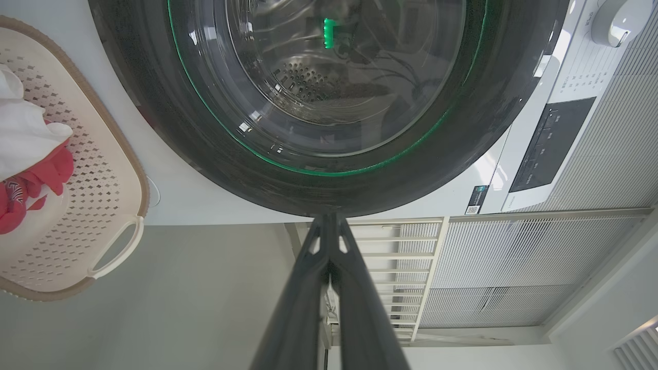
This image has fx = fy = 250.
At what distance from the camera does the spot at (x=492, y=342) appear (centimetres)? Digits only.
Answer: 234
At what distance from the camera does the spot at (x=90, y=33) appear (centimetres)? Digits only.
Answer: 35
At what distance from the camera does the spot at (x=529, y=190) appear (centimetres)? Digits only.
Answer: 50
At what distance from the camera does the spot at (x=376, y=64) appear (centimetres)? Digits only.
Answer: 39
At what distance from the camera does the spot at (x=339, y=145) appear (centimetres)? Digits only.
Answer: 43
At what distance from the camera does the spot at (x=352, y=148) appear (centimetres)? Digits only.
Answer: 42
